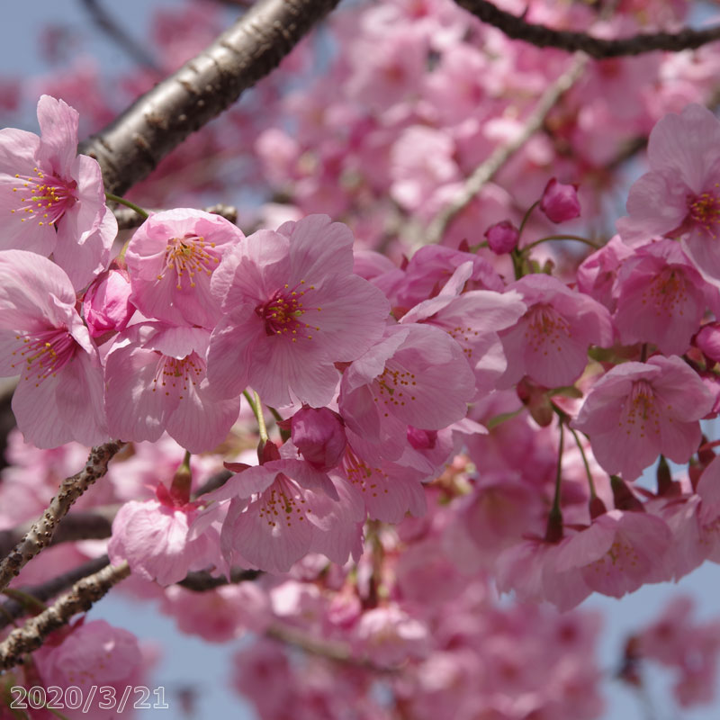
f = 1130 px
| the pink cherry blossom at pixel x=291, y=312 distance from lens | 22 centimetres. |
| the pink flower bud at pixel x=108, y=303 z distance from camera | 21 centimetres. |
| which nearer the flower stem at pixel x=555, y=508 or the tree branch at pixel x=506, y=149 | The flower stem. |
